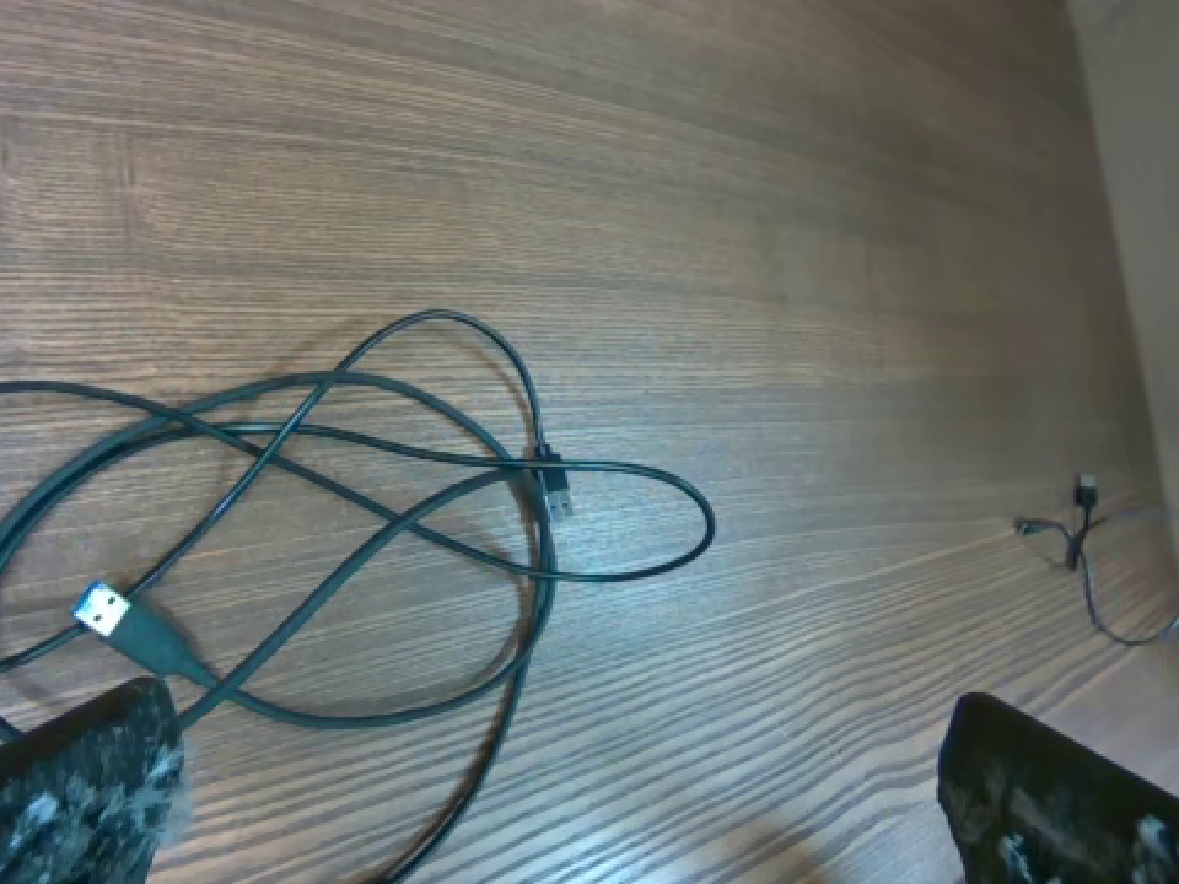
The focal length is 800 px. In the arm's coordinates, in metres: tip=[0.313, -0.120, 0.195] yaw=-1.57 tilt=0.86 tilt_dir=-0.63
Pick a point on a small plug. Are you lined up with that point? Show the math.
Small plug: at (556, 480)
Spot straight below the gripper: (208, 647)
Gap right in the picture ≈ 0.140 m
Gap up in the picture ≈ 0.072 m
Picture right, in the arm's axes = (cos(yaw), sin(yaw)) = (cos(-1.57), sin(-1.57)) = (0.001, -1.000)
Picture up, in the arm's axes = (-sin(yaw), cos(yaw)) = (1.000, 0.001)
Move = gap right × picture right + gap up × picture up = 0.140 × (0.001, -1.000) + 0.072 × (1.000, 0.001) = (0.072, -0.140) m
Target = tip + move = (0.313, -0.120) + (0.072, -0.140) = (0.385, -0.260) m
Distance to move = √(0.072² + (-0.140)²) = 0.157 m
Lined up (within 0.02 m)? 0.157 ≥ 0.02, so no
